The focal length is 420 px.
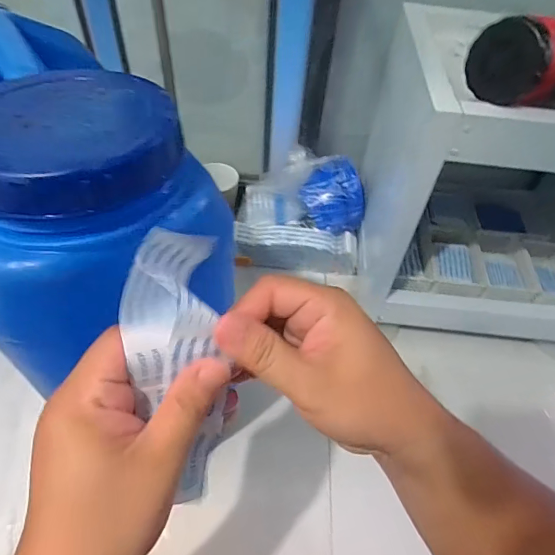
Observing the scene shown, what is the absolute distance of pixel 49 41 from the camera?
1.151 ft

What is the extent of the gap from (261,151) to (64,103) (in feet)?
1.694

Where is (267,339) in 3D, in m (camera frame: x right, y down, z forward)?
(-0.005, 0.033, 0.223)

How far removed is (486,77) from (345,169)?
288mm

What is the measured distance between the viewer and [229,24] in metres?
0.587

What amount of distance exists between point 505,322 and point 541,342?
0.239 feet

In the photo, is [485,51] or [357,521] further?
[357,521]

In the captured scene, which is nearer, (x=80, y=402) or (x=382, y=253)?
(x=80, y=402)

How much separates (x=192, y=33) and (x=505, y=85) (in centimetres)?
42.8

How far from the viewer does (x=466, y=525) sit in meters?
0.241

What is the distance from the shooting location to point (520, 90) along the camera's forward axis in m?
0.370

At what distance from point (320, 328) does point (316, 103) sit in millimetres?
521

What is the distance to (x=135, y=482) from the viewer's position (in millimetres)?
195

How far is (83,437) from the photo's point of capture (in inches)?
7.58

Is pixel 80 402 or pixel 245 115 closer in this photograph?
pixel 80 402

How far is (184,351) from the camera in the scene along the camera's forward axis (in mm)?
222

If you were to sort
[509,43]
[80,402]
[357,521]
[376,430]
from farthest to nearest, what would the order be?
[357,521] → [509,43] → [376,430] → [80,402]

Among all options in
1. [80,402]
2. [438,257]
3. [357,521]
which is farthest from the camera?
[438,257]

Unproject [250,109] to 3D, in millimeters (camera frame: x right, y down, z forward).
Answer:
(-44, -273, 676)

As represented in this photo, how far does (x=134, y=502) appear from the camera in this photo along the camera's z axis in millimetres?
193

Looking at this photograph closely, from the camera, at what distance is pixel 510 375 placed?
1.973ft

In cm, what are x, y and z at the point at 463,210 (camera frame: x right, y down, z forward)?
(32.1, -11.4, 71.6)

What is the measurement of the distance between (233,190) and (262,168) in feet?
0.227
